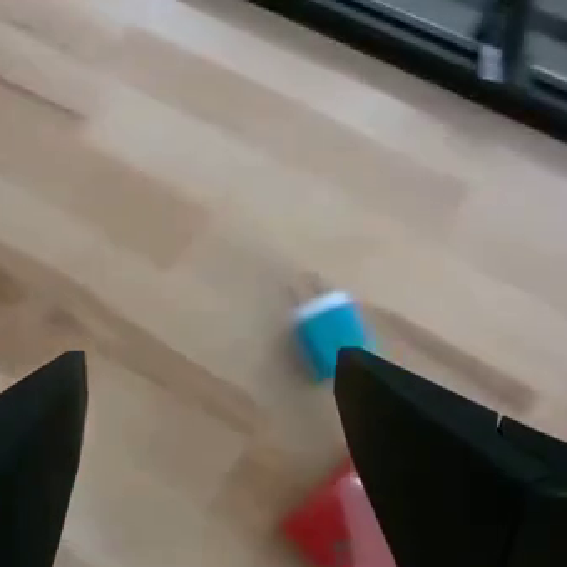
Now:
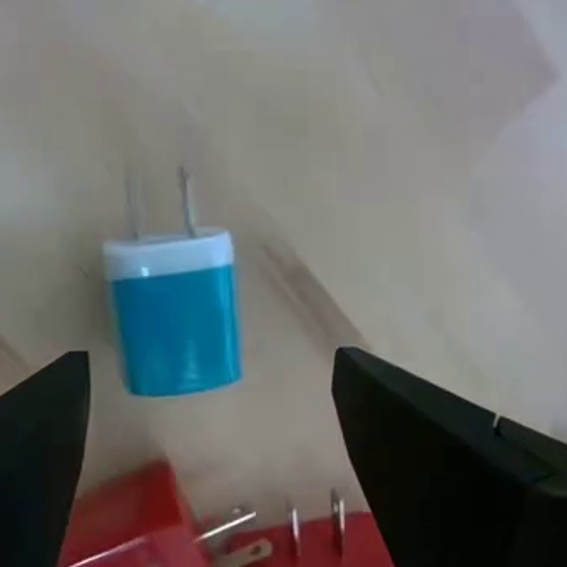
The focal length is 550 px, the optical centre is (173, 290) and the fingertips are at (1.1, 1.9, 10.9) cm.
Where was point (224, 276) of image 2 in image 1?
[352, 310]
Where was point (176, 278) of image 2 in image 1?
[327, 316]
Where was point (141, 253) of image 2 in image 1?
[304, 308]
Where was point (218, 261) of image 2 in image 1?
[343, 301]
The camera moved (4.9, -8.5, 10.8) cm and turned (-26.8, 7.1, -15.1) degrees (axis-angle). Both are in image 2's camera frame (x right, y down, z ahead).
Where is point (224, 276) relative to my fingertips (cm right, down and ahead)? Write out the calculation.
In image 1: (352, 310)
Lens distortion: small
Without the rotation = (352, 310) rotated by (26.8, -7.1, 15.1) degrees = (313, 85)
Disparity in y = 85 - 276 = -191 px
Pixels from centre = 85 - 290 = -205 px
Depth = (focal length · move down - pixels from centre · move ahead) / disparity = (550 · (-8.5) - (-205) · 10.8) / (-191) = (-4675 - (-2214)) / (-191) = -2461 / (-191) = 12.9 cm
Right of the camera = (x - centre x) · depth / focal length = (224 - 173) · 12.9 / 550 = 1.2 cm
Down from the camera = (y - centre y) · depth / focal length = (276 - 290) · 12.9 / 550 = -0.3 cm
Offset = (right, down, depth) - fingertips = (1.2, -0.3, 12.9) - (1.1, 1.9, 10.9) = (0.1, -2.2, 2.0) cm
Between the fingers? no
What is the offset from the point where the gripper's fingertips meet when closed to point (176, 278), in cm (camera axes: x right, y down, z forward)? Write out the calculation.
In image 1: (327, 316)
Lens distortion: small
Without the rotation = (327, 316) rotated by (26.8, -7.1, 15.1) degrees = (287, 84)
Disparity in y = 84 - 278 = -194 px
Pixels from centre = 84 - 290 = -206 px
Depth = (focal length · move down - pixels from centre · move ahead) / disparity = (550 · (-8.5) - (-206) · 10.8) / (-194) = (-4675 - (-2224.8)) / (-194) = -2450.2 / (-194) = 12.6 cm
Right of the camera = (x - centre x) · depth / focal length = (176 - 173) · 12.6 / 550 = 0.1 cm
Down from the camera = (y - centre y) · depth / focal length = (278 - 290) · 12.6 / 550 = -0.3 cm
Offset = (right, down, depth) - fingertips = (0.1, -0.3, 12.6) - (1.1, 1.9, 10.9) = (-1.0, -2.2, 1.7) cm
Between the fingers? no
